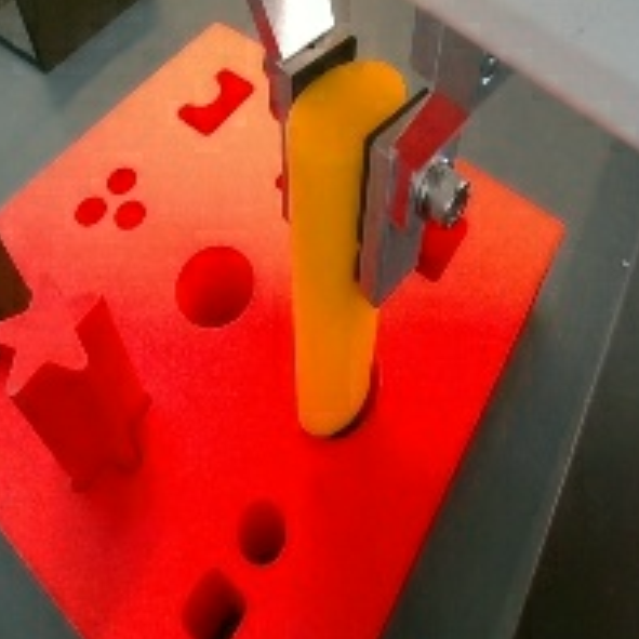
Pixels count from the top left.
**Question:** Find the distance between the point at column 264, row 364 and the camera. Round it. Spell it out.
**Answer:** Twenty-one centimetres.

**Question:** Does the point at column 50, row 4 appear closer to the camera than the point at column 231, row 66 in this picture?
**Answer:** No.

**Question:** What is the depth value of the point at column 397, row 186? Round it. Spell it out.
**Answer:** Eleven centimetres.

